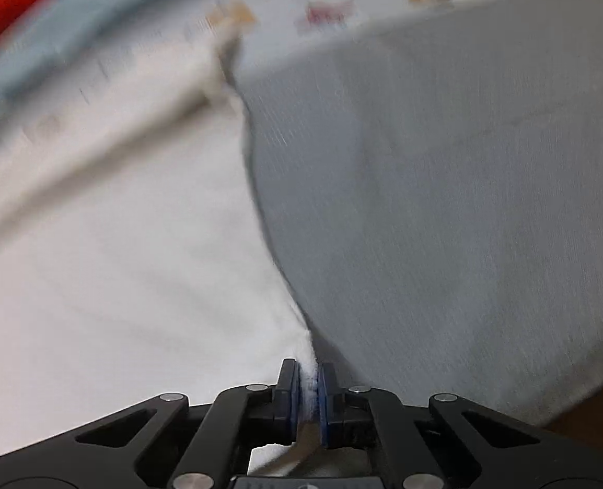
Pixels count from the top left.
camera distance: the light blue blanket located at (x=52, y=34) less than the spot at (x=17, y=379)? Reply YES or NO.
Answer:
NO
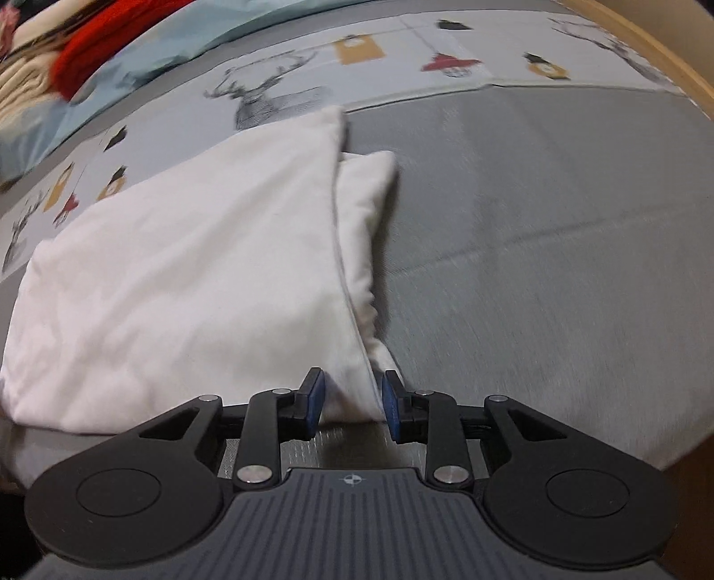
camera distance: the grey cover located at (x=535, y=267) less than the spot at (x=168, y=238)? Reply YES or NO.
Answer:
YES
